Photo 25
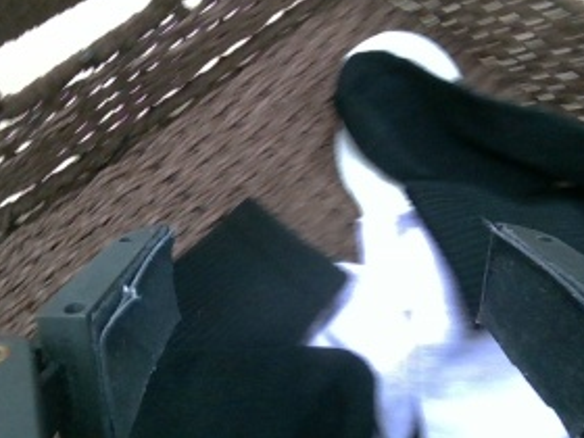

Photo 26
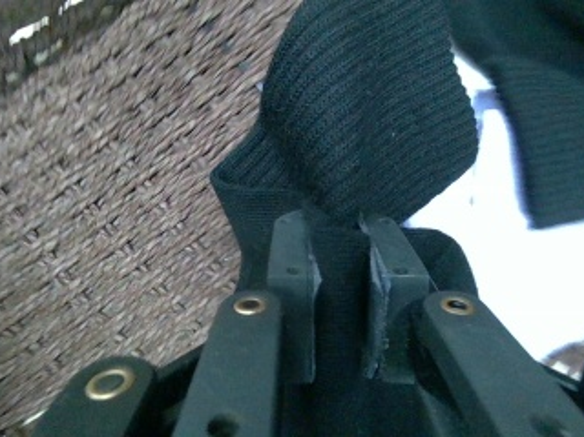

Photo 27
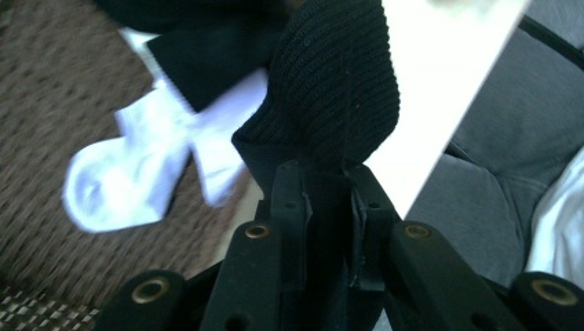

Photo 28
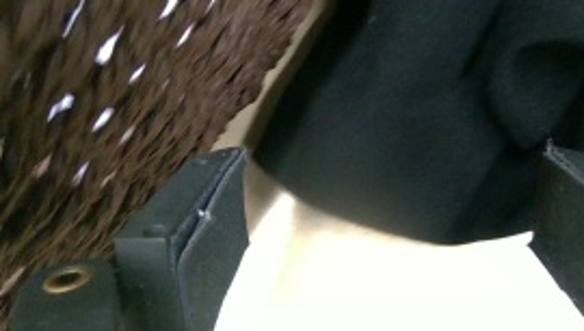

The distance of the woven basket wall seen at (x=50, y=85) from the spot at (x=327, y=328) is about 10 cm.
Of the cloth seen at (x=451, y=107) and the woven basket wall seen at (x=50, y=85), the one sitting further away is the cloth.
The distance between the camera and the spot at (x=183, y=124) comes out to 12 cm.
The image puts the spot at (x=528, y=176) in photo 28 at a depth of 14 cm.
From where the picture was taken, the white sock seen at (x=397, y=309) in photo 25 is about 20 cm away.
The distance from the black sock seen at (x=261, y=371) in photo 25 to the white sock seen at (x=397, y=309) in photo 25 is 7 cm.
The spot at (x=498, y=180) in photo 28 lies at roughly 14 cm from the camera.
